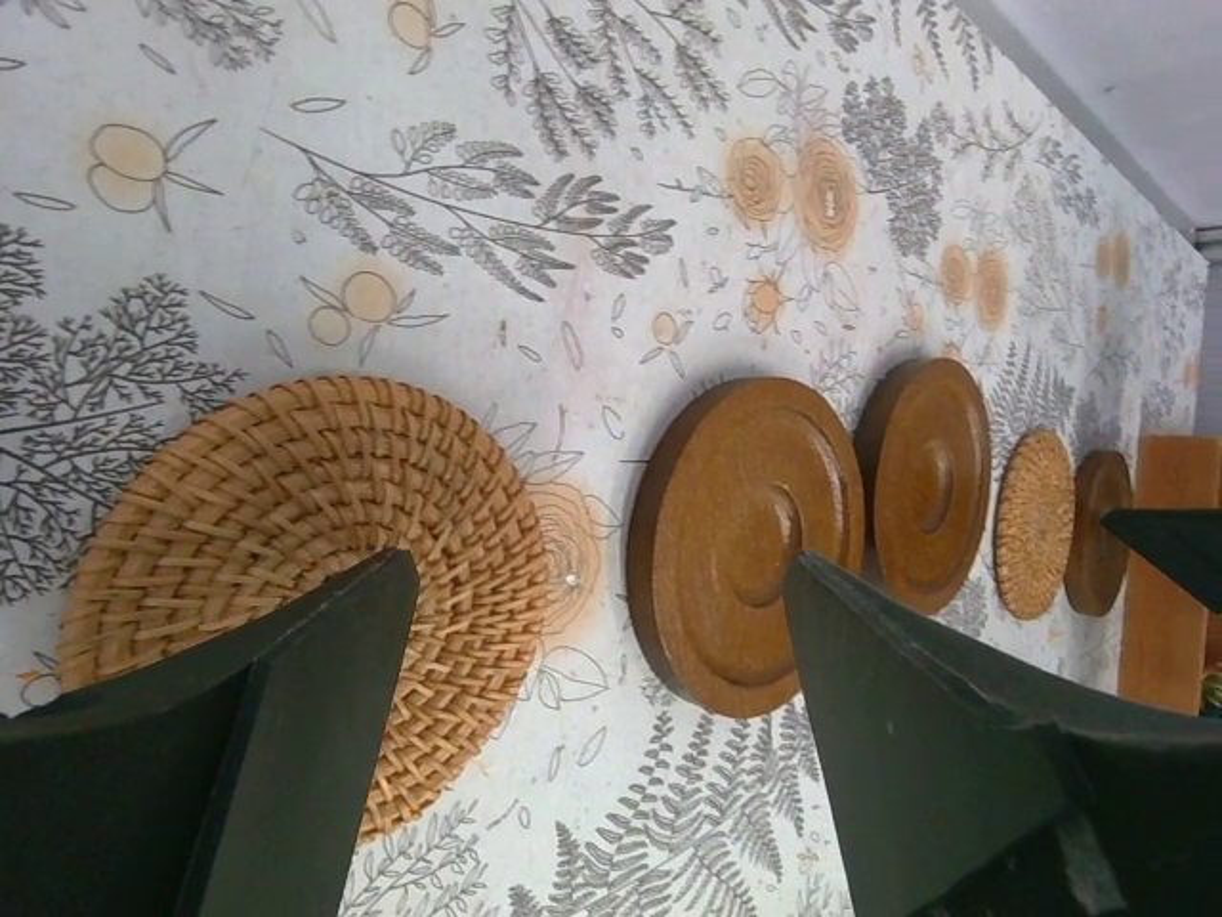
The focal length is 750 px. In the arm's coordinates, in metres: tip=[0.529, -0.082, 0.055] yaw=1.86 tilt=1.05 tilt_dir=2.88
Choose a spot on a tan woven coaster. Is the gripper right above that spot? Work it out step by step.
Tan woven coaster: at (1033, 535)
Spot straight below the gripper: (500, 543)
Gap right in the image ≈ 0.344 m
Gap up in the image ≈ -0.028 m
Image right, in the arm's axes = (cos(yaw), sin(yaw)) = (cos(1.86), sin(1.86)) = (-0.285, 0.958)
Image up, in the arm's axes = (-sin(yaw), cos(yaw)) = (-0.958, -0.285)
Move = gap right × image right + gap up × image up = 0.344 × (-0.285, 0.958) + (-0.028) × (-0.958, -0.285) = (-0.071, 0.338) m
Target = tip + move = (0.529, -0.082) + (-0.071, 0.338) = (0.458, 0.256) m
Length of the move = √((-0.071)² + 0.338²) = 0.345 m
Lined up (within 0.02 m)? 0.345 ≥ 0.02, so no
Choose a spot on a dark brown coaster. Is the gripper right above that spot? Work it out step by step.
Dark brown coaster: at (1100, 486)
Spot straight below the gripper: (500, 543)
Gap right in the image ≈ 0.442 m
Gap up in the image ≈ -0.005 m (measured in the arm's xy plane; from this camera angle, the point appears above the landing spot)
Image right, in the arm's axes = (cos(yaw), sin(yaw)) = (cos(1.86), sin(1.86)) = (-0.285, 0.958)
Image up, in the arm's axes = (-sin(yaw), cos(yaw)) = (-0.958, -0.285)
Move = gap right × image right + gap up × image up = 0.442 × (-0.285, 0.958) + (-0.005) × (-0.958, -0.285) = (-0.121, 0.425) m
Target = tip + move = (0.529, -0.082) + (-0.121, 0.425) = (0.408, 0.343) m
Length of the move = √((-0.121)² + 0.425²) = 0.442 m
Lined up (within 0.02 m)? 0.442 ≥ 0.02, so no
